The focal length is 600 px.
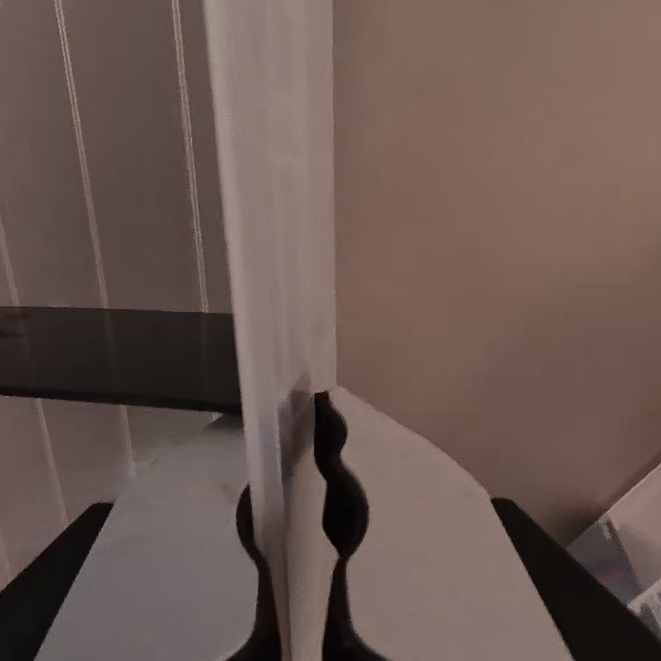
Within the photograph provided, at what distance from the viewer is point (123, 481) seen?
21.6cm

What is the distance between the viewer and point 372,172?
0.189m

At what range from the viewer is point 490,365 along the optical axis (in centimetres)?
19.8

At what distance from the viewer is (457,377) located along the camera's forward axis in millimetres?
200

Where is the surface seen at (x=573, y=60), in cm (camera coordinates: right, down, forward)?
(6.3, -6.7, 17.5)

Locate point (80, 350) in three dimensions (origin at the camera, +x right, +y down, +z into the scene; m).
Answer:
(-0.061, 0.007, 0.145)

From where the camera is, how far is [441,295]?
195mm

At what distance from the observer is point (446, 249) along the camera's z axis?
0.627 feet

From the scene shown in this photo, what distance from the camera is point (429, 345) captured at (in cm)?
19.9

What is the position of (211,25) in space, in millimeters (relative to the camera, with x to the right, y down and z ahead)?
(-15, -37, 84)

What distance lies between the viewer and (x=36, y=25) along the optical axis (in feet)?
0.597

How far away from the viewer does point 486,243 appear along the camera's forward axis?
0.189 metres
